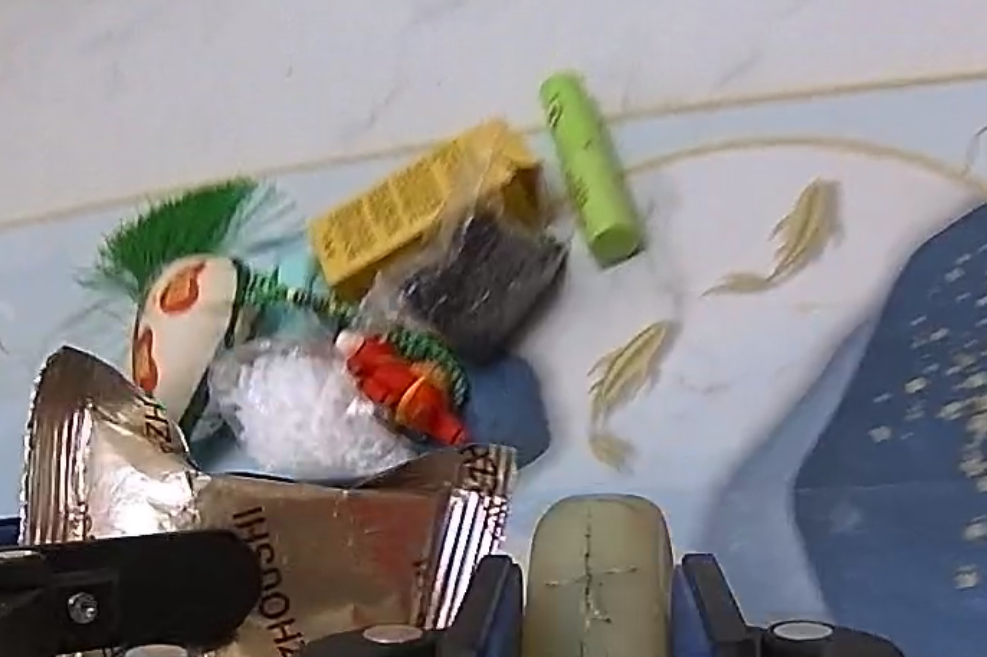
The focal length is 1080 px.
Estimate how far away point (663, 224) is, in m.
0.351
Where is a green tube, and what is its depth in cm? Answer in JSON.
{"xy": [584, 148], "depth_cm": 35.9}
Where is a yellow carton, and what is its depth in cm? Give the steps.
Pixel: (479, 168)
Edges: (315, 252), (537, 162)
Size in the image = √((537 - 315)² + (252 - 162)²) = 240 px
Physical size ≈ 8.0 cm
Distance from the camera = focal length · physical size / size in the image = 1080 · 8.0 / 240 = 36.0 cm
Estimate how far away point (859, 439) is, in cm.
28.8
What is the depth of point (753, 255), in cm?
33.2
